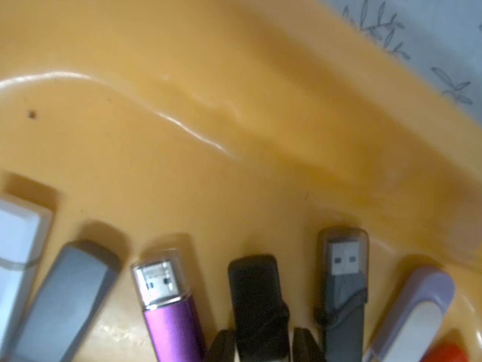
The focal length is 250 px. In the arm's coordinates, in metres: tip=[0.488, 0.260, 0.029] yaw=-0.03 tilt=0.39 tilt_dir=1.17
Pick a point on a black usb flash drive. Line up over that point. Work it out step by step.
Black usb flash drive: at (259, 312)
Where the gripper would land: (264, 342)
Gap right in the picture ≈ -0.001 m
Gap up in the picture ≈ 0.012 m
Picture right, in the arm's axes = (cos(yaw), sin(yaw)) = (cos(-0.03), sin(-0.03)) = (1.000, -0.030)
Picture up, in the arm's axes = (-sin(yaw), cos(yaw)) = (0.030, 1.000)
Move = gap right × picture right + gap up × picture up = -0.001 × (1.000, -0.030) + 0.012 × (0.030, 1.000) = (-0.001, 0.012) m
Goal = tip + move = (0.488, 0.260) + (-0.001, 0.012) = (0.487, 0.272) m
Length of the move = √((-0.001)² + 0.012²) = 0.012 m
Lined up before moving (within 0.02 m)? 0.012 < 0.02, so yes
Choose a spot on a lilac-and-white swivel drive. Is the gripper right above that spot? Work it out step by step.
Lilac-and-white swivel drive: at (408, 336)
Where the gripper would land: (264, 342)
Gap right in the picture ≈ 0.058 m
Gap up in the picture ≈ -0.001 m
Picture right, in the arm's axes = (cos(yaw), sin(yaw)) = (cos(-0.03), sin(-0.03)) = (1.000, -0.030)
Picture up, in the arm's axes = (-sin(yaw), cos(yaw)) = (0.030, 1.000)
Move = gap right × picture right + gap up × picture up = 0.058 × (1.000, -0.030) + (-0.001) × (0.030, 1.000) = (0.058, -0.003) m
Goal = tip + move = (0.488, 0.260) + (0.058, -0.003) = (0.546, 0.257) m
Length of the move = √(0.058² + (-0.003)²) = 0.058 m
Lined up (within 0.02 m)? 0.058 ≥ 0.02, so no
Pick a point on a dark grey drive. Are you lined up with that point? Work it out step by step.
Dark grey drive: at (343, 305)
Where the gripper would land: (264, 342)
Gap right in the picture ≈ 0.031 m
Gap up in the picture ≈ 0.013 m
Picture right, in the arm's axes = (cos(yaw), sin(yaw)) = (cos(-0.03), sin(-0.03)) = (1.000, -0.030)
Picture up, in the arm's axes = (-sin(yaw), cos(yaw)) = (0.030, 1.000)
Move = gap right × picture right + gap up × picture up = 0.031 × (1.000, -0.030) + 0.013 × (0.030, 1.000) = (0.031, 0.012) m
Goal = tip + move = (0.488, 0.260) + (0.031, 0.012) = (0.519, 0.272) m
Length of the move = √(0.031² + 0.012²) = 0.033 m
Lined up (within 0.02 m)? 0.033 ≥ 0.02, so no
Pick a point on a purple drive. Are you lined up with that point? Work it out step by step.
Purple drive: at (172, 333)
Where the gripper would land: (264, 342)
Gap right in the picture ≈ -0.033 m
Gap up in the picture ≈ 0.006 m
Picture right, in the arm's axes = (cos(yaw), sin(yaw)) = (cos(-0.03), sin(-0.03)) = (1.000, -0.030)
Picture up, in the arm's axes = (-sin(yaw), cos(yaw)) = (0.030, 1.000)
Move = gap right × picture right + gap up × picture up = -0.033 × (1.000, -0.030) + 0.006 × (0.030, 1.000) = (-0.033, 0.007) m
Goal = tip + move = (0.488, 0.260) + (-0.033, 0.007) = (0.455, 0.267) m
Length of the move = √((-0.033)² + 0.007²) = 0.034 m
Lined up (within 0.02 m)? 0.034 ≥ 0.02, so no
